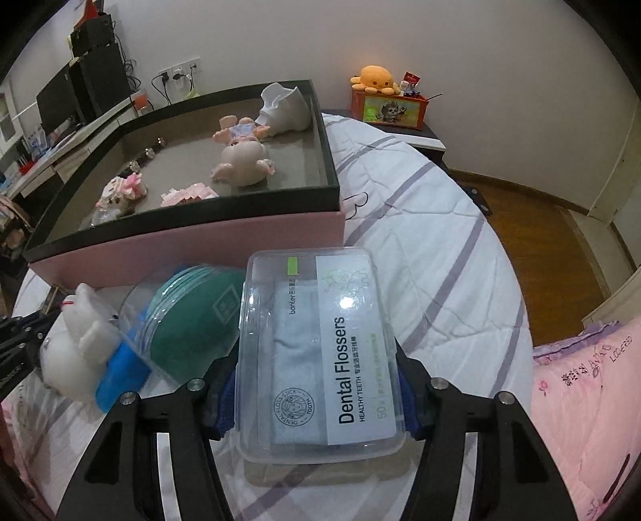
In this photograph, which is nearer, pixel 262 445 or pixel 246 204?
pixel 262 445

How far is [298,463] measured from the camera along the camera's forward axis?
6.5 cm

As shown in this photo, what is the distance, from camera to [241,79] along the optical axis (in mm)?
877

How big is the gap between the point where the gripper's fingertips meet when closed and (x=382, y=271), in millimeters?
55

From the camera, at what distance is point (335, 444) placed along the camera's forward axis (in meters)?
0.065

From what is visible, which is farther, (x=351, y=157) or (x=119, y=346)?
(x=351, y=157)

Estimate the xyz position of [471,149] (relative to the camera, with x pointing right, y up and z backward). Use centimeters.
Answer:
(96.6, 77.8, -116.1)

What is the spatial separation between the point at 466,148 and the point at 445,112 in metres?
0.298

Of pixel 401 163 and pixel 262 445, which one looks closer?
pixel 262 445

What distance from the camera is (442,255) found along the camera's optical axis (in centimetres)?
14.6

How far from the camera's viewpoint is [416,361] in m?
0.085

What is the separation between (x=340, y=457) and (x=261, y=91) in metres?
0.332

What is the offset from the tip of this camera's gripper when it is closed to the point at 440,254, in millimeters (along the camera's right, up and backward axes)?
(81, 50, -17)

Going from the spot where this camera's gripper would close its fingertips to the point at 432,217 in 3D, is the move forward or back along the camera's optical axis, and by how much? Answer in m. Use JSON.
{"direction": "forward", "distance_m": 0.036}

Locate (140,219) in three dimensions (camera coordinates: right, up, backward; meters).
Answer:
(-0.088, 0.028, -0.100)

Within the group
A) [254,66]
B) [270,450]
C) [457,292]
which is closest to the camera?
[270,450]

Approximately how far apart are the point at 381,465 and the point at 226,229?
0.131 m

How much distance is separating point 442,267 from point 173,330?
150 mm

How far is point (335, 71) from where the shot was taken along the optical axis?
87.4cm

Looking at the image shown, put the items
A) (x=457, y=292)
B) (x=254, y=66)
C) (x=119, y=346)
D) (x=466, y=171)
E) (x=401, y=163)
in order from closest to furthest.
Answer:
1. (x=119, y=346)
2. (x=457, y=292)
3. (x=401, y=163)
4. (x=254, y=66)
5. (x=466, y=171)

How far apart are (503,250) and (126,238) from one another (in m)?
0.256

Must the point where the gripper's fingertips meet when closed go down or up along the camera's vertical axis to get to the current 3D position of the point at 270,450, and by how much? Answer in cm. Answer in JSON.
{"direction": "down", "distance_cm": 2.2}

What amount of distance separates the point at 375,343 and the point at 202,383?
2.46 inches

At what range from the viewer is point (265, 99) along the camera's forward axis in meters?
0.219

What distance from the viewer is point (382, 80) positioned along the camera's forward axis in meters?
0.754

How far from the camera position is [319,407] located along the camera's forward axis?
0.237 ft

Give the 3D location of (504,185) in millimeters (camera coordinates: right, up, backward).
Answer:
(1389, 656, -1326)
